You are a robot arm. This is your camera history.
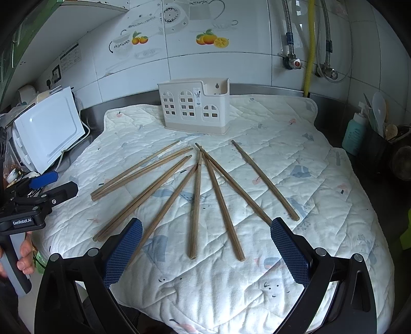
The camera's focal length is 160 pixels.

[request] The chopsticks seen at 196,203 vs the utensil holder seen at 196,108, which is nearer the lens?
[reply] The chopsticks
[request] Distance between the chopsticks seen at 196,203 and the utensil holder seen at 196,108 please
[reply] 253 mm
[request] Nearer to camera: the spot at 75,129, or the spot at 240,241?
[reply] The spot at 240,241
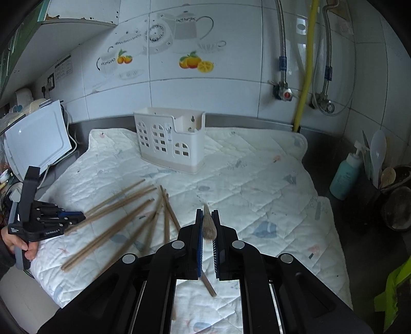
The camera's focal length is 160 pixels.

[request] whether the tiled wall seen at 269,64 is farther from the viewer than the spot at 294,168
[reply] No
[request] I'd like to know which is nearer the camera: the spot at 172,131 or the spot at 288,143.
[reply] The spot at 172,131
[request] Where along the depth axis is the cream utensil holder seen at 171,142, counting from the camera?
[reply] 357 mm
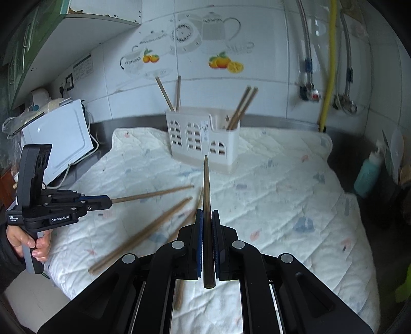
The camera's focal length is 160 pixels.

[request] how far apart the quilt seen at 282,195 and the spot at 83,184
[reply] 532 mm
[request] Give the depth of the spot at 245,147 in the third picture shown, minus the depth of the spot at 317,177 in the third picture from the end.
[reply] 215 mm
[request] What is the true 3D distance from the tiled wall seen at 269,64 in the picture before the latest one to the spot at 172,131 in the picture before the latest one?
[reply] 322 mm
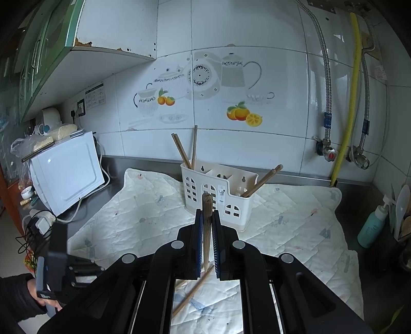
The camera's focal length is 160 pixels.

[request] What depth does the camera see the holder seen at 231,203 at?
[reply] 358 mm
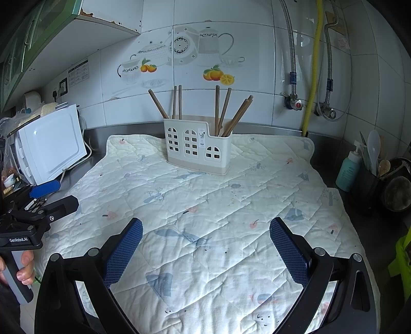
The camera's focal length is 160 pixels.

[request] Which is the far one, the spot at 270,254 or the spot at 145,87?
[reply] The spot at 145,87
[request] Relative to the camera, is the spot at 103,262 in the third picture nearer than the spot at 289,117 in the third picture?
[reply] Yes
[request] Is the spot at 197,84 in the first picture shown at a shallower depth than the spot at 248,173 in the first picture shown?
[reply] No
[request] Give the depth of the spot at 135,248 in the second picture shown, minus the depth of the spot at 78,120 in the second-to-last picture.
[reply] -398 mm
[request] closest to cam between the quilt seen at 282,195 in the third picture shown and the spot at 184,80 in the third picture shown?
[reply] The quilt seen at 282,195 in the third picture shown
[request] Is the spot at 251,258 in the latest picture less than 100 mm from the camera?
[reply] No
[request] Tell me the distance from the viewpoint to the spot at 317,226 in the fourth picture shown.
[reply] 353 mm
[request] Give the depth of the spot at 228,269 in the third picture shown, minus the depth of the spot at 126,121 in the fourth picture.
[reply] -469 mm
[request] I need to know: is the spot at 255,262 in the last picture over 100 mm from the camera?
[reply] Yes
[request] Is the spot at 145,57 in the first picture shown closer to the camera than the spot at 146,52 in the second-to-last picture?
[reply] No
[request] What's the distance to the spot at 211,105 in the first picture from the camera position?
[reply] 356 mm
